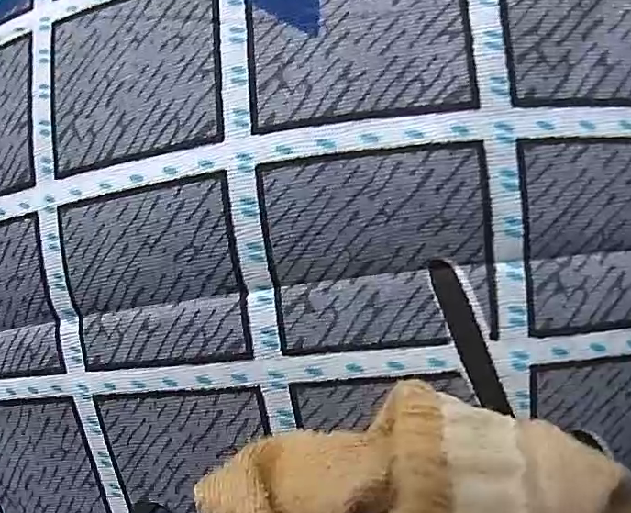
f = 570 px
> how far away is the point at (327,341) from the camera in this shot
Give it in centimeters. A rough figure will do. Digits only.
10
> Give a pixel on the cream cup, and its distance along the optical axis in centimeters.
not visible
